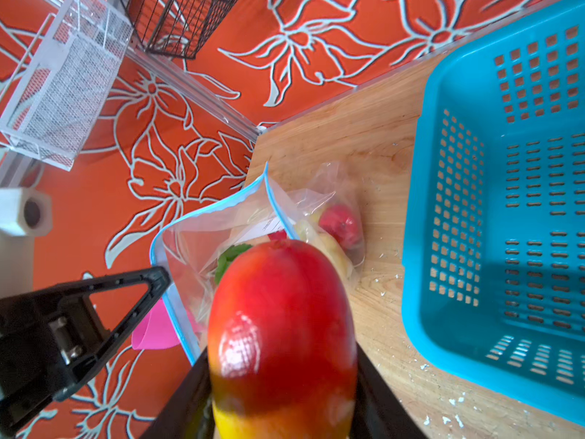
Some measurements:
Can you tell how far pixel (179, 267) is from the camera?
About 20 centimeters

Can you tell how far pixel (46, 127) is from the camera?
About 39 centimeters

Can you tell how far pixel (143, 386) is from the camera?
About 57 centimeters

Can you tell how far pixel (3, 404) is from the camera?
About 13 centimeters

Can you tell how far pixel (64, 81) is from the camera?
About 42 centimeters

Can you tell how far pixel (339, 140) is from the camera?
About 47 centimeters

